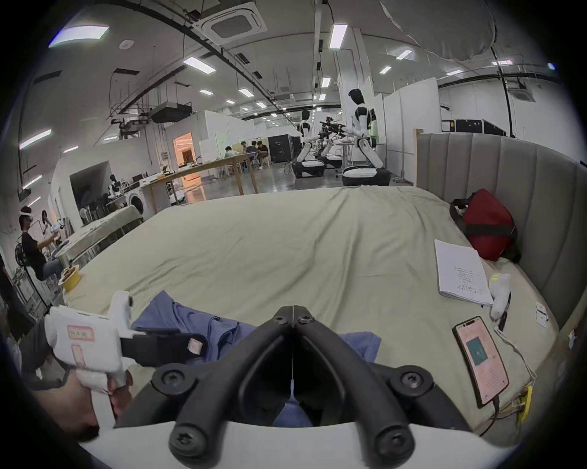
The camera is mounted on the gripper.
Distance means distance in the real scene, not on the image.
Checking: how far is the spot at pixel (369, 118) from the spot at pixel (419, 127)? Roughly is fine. 3 feet
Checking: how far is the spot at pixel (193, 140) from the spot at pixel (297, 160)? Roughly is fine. 18 feet
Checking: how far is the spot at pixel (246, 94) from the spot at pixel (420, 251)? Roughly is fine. 27 feet
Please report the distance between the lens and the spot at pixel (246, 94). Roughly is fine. 18 feet
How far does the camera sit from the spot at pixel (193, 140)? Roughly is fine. 19 feet
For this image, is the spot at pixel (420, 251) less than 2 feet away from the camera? yes
